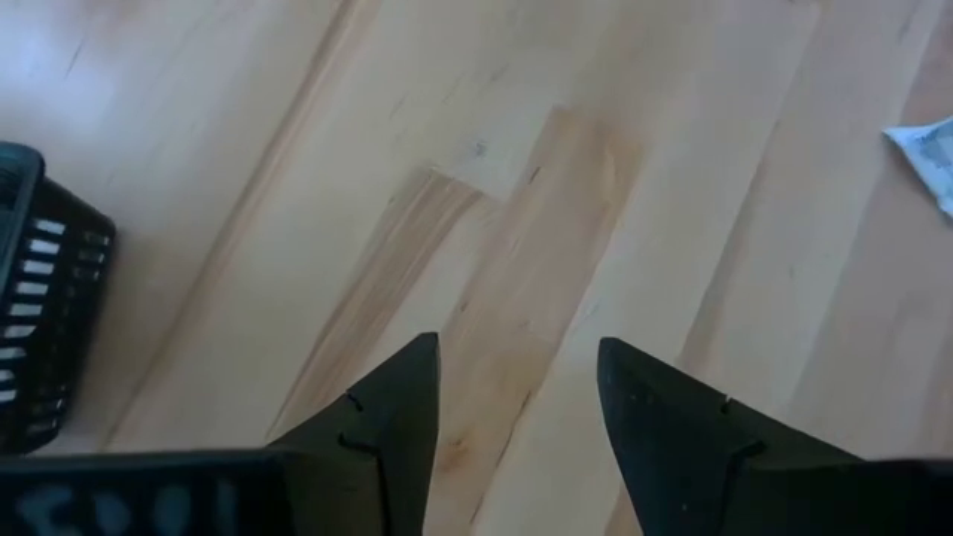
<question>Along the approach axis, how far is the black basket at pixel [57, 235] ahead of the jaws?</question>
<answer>5.7 cm</answer>
